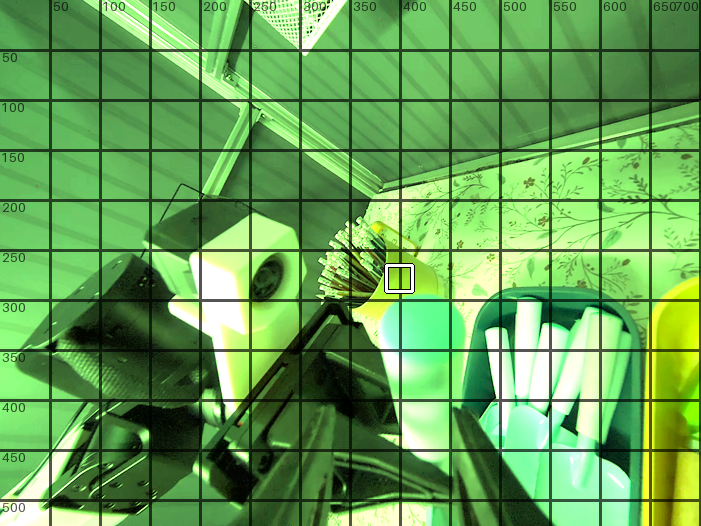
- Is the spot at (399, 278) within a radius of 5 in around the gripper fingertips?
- No.
